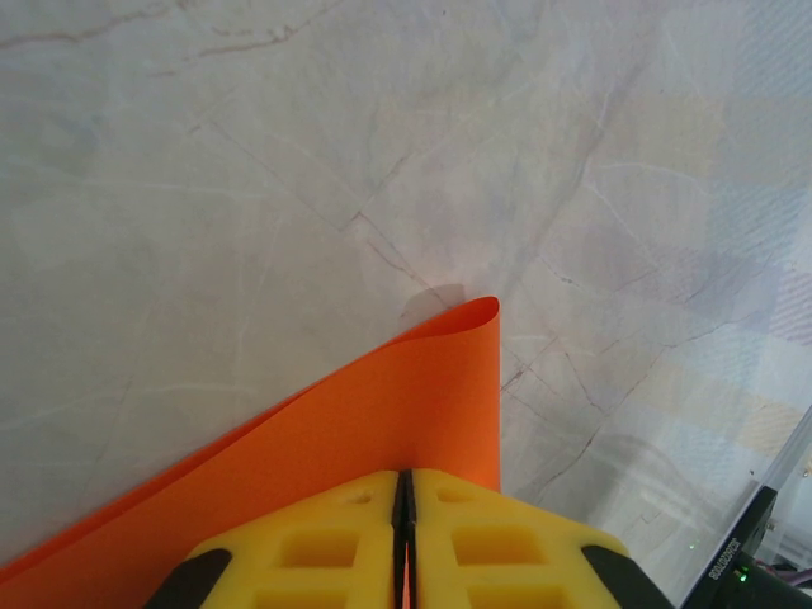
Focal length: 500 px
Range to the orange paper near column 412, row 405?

About 87 millimetres from the camera.

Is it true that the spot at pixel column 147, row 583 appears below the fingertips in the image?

Yes.

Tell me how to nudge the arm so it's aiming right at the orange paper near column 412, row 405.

I'd say 2 millimetres right and 18 millimetres up.

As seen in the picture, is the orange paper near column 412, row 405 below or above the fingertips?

The orange paper near column 412, row 405 appears above the fingertips in the picture.

